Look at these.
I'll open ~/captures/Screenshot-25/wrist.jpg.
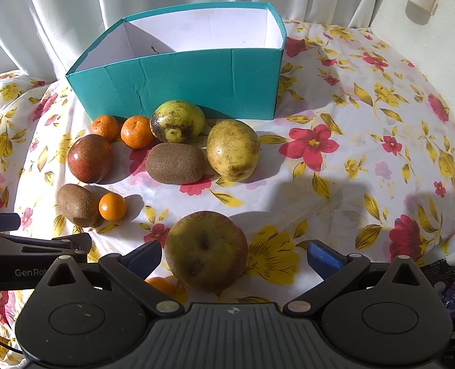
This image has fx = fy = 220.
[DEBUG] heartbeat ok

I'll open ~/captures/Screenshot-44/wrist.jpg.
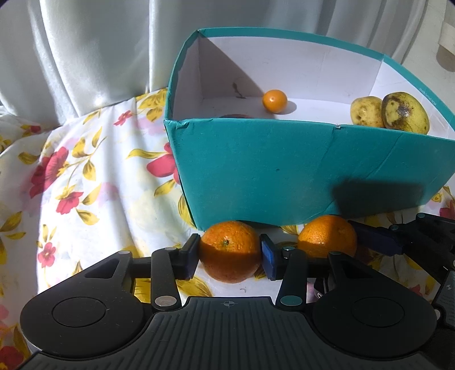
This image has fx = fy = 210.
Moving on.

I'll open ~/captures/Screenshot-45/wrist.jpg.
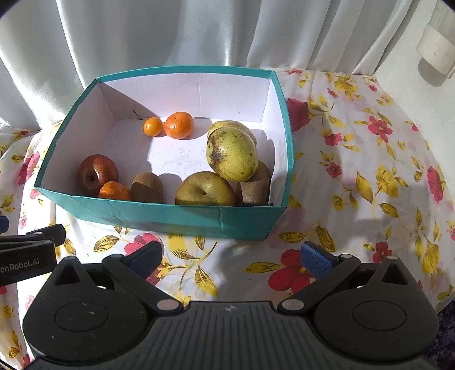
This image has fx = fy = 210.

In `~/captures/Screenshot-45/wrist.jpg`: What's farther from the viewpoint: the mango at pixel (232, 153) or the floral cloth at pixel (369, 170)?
The floral cloth
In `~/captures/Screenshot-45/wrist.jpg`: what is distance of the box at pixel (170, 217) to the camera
19.7 centimeters
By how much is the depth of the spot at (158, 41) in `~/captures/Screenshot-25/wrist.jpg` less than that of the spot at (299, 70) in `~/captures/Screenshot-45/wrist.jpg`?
5.9 centimeters
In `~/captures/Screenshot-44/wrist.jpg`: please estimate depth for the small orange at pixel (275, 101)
24.8 centimeters
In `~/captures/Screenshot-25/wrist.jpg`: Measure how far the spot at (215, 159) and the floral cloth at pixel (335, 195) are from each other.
14.1 centimeters
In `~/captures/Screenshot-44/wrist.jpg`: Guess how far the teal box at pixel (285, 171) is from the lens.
11.1 centimeters
